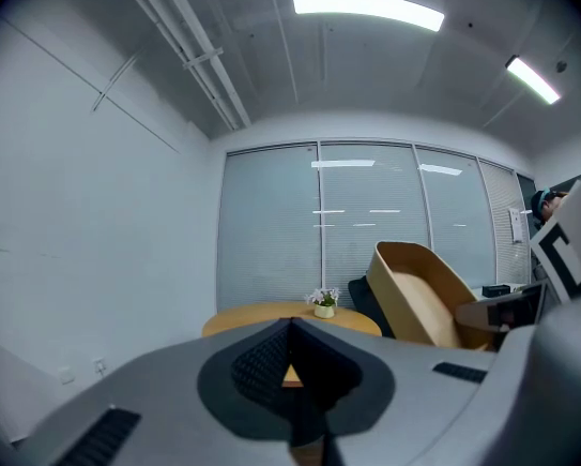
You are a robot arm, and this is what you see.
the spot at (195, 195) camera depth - 1463 mm.
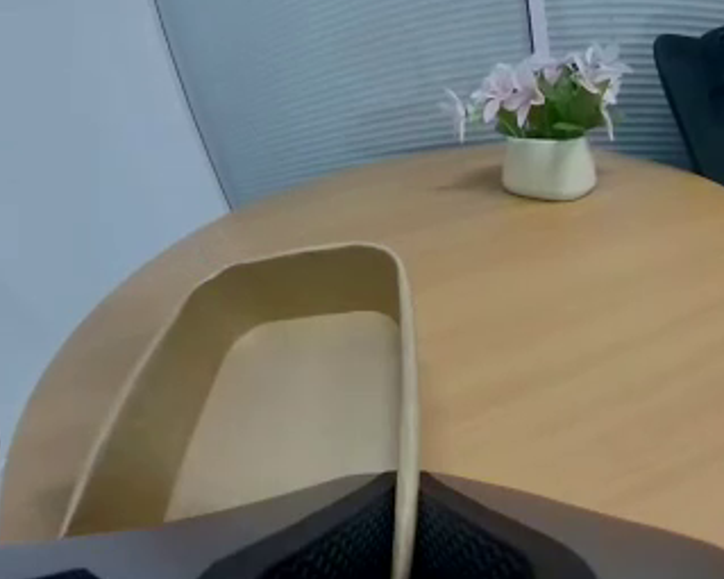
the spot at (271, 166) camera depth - 1050 mm.
